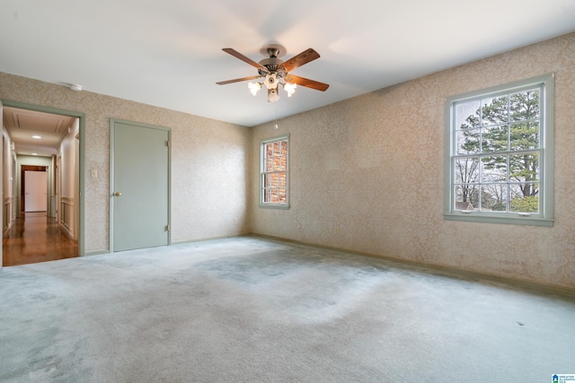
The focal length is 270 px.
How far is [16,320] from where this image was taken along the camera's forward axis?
2.15 m

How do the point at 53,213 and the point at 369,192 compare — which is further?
the point at 53,213

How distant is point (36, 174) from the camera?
485 inches

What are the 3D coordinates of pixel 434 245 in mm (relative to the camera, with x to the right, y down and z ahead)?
(2001, 734, 3723)

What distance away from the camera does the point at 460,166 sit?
3596 millimetres

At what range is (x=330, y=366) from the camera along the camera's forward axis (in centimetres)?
161

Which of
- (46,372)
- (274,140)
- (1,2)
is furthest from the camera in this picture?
(274,140)

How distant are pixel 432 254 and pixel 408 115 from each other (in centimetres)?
201

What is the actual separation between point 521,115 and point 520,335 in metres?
2.51

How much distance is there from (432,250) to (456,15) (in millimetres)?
2756

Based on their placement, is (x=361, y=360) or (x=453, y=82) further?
(x=453, y=82)

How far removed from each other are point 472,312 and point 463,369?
942mm

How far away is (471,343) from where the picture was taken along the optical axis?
185 centimetres

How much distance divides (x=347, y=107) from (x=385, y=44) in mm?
1770

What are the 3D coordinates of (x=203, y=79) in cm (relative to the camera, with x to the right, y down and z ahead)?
(-120, -161, 391)

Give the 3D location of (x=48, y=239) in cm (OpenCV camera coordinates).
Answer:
(-499, 101, 570)

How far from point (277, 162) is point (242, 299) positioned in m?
3.97

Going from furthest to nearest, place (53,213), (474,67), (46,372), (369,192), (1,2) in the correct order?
(53,213), (369,192), (474,67), (1,2), (46,372)

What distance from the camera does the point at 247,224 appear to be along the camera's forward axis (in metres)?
6.68

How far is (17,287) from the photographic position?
292 centimetres

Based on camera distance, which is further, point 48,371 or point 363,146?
point 363,146

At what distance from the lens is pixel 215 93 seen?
445 centimetres

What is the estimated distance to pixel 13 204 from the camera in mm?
8641
